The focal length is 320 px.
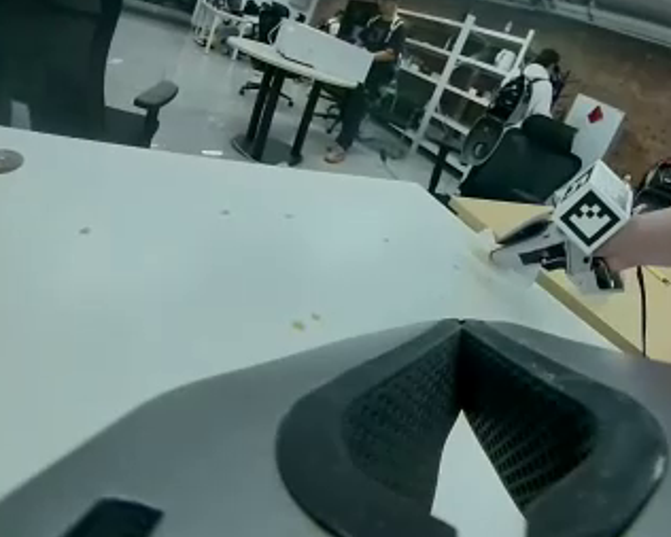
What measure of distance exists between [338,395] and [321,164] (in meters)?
2.68

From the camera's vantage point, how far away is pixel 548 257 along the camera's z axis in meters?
0.35

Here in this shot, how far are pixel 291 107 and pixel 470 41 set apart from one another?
2.48m

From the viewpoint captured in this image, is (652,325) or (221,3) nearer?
(652,325)

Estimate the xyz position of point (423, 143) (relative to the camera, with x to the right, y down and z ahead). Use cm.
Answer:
(108.0, -159.2, 381.1)

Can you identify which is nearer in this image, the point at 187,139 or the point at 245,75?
the point at 187,139

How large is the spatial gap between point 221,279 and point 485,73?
13.433 ft

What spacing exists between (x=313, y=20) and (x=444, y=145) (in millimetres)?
4841

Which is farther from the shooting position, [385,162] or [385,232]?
[385,162]

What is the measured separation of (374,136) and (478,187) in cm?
247.5

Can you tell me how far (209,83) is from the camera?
343.6 centimetres

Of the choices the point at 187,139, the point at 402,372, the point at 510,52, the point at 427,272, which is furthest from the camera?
the point at 510,52

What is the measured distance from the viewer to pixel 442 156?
1.49m

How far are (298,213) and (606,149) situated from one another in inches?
120.74

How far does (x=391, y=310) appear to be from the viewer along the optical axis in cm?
35.5

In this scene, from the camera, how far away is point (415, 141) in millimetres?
3824

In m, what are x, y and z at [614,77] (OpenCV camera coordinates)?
(2.923, -1.942, 2.120)

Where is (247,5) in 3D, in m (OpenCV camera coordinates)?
(-1.814, -4.122, 4.375)

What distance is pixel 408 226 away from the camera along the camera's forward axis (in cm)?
52.3

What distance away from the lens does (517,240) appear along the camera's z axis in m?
0.41

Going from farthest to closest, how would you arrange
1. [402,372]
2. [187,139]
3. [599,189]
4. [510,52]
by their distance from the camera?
[510,52] → [187,139] → [599,189] → [402,372]

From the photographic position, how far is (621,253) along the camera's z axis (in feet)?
0.92

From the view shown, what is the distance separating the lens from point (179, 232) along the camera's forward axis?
1.160 feet
